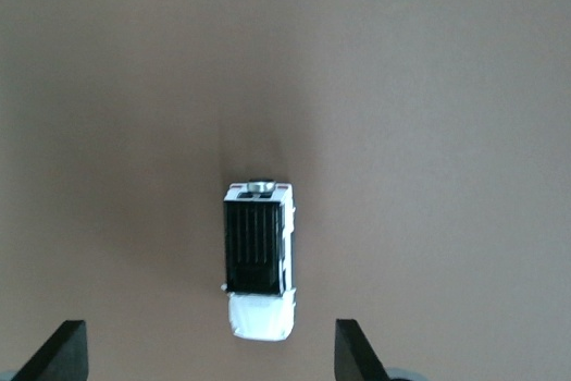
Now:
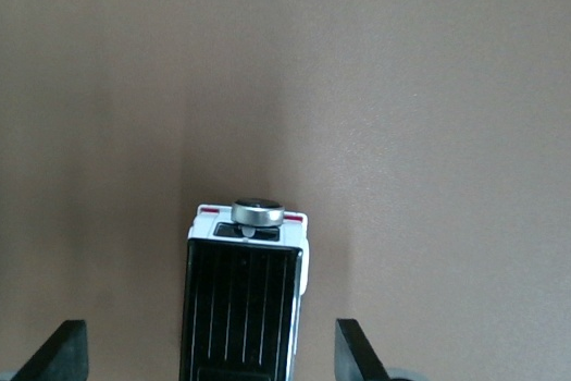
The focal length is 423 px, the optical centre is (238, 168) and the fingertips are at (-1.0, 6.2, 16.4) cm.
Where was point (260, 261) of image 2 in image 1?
[260, 209]
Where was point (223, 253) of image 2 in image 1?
[241, 206]
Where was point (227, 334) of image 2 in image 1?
[247, 250]
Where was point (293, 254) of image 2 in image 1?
[277, 204]
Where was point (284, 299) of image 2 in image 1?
[274, 229]
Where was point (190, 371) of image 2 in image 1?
[230, 269]
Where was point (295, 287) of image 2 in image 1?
[281, 223]
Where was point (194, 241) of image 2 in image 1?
[226, 202]
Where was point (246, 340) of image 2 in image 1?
[257, 251]
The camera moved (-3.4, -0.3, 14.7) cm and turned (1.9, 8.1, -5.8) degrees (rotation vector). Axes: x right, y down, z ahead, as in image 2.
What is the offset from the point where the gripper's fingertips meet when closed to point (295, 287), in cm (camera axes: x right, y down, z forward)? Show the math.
Match in image 1: (281, 223)
Lens distortion: small
Without the rotation = (281, 223) rotated by (-1.9, -8.1, 5.8) degrees = (215, 238)
Parallax in x = 215 − 295 = -80 px
Pixels from centre = 215 − 238 = -23 px
Depth = (focal length × move right − pixels from centre × move ahead) / parallax = (423 × (-3.4) − (-23) × 14.7) / (-80) = (-1438.2 − (-338.1)) / (-80) = -1100.1 / (-80) = 13.8 cm
Right of the camera = (x − centre x) × depth / focal length = (295 − 238) × 13.8 / 423 = 1.9 cm
Down from the camera = (y − centre y) × depth / focal length = (287 − 168) × 13.8 / 423 = 3.9 cm
From the fingertips = (right, down, depth) − fingertips = (1.9, 3.9, 13.8) − (-1.0, 6.2, 16.4) = (2.9, -2.3, -2.6) cm
Would the fingertips close on that exact spot? no
